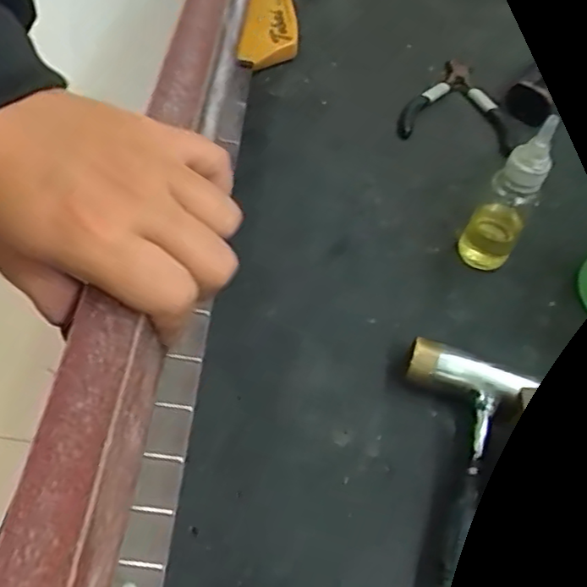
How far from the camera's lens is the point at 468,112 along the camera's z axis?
45.0 centimetres

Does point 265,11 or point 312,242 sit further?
point 265,11

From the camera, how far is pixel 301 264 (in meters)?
0.358

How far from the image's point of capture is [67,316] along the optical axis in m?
0.263

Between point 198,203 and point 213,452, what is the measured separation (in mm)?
118

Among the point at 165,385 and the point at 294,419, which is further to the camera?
the point at 294,419

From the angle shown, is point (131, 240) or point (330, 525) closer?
point (131, 240)

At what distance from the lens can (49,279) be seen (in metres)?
0.254

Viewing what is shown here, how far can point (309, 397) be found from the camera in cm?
31.2

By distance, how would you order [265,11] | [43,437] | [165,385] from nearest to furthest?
[43,437] → [165,385] → [265,11]

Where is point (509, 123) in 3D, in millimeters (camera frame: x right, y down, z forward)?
(152, -120, 433)

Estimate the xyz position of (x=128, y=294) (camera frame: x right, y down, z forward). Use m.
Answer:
(-0.062, 0.000, 0.230)

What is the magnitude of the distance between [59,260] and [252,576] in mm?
153

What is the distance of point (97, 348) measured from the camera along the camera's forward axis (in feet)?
0.745

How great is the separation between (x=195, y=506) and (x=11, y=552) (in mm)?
99

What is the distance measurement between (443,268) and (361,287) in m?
0.052

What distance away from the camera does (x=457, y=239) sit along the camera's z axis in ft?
1.216

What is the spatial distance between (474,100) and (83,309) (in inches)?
12.95

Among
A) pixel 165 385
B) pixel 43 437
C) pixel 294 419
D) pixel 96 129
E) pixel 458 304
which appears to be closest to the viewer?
pixel 43 437

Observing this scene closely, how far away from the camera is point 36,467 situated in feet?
0.666

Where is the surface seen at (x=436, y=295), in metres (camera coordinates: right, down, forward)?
(0.082, 0.001, 0.352)

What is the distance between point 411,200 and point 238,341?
147mm

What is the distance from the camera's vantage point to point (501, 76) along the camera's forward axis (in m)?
0.454
